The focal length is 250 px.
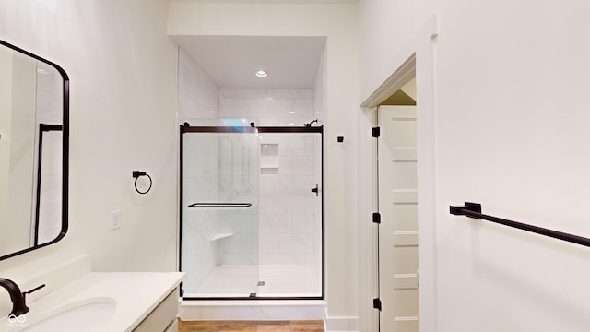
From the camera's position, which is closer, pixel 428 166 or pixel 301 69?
pixel 428 166

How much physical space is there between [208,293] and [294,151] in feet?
6.84

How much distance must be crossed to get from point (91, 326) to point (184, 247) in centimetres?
155

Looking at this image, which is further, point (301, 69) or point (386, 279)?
point (301, 69)

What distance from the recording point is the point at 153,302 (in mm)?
1057

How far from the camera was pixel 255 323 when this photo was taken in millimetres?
2363

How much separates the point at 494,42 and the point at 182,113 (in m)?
2.60

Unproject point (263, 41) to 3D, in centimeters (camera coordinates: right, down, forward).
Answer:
(-30, -117, 237)

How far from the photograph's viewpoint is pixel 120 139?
164cm

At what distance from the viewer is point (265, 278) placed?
303cm

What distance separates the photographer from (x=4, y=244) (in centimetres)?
97

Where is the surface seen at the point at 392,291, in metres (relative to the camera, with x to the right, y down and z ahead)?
(0.81, 1.05, 2.10)

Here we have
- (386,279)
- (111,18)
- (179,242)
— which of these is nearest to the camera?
(111,18)

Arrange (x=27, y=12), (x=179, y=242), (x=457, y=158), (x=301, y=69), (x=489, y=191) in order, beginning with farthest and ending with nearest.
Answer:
(x=301, y=69) → (x=179, y=242) → (x=27, y=12) → (x=457, y=158) → (x=489, y=191)

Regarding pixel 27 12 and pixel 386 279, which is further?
pixel 386 279

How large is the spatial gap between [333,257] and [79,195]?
183 centimetres

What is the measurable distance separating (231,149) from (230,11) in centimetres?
137

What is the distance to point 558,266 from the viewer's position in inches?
22.3

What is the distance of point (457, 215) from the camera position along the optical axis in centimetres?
85

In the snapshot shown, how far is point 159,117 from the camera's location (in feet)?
7.09

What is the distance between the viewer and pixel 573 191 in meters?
0.53

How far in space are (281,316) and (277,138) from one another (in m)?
2.21

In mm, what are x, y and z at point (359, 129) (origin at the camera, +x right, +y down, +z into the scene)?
(558, -313, 2166)
